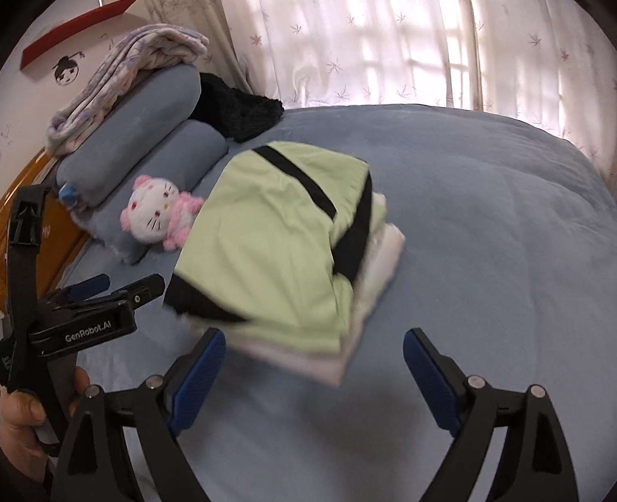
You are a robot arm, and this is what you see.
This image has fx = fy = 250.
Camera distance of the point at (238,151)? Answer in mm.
880 millimetres
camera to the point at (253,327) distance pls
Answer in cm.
27.4 centimetres
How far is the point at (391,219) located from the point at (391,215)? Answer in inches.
0.5 inches
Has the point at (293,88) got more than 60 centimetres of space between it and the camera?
yes
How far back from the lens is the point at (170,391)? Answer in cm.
7.0 centimetres
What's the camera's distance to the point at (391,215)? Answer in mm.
479 millimetres
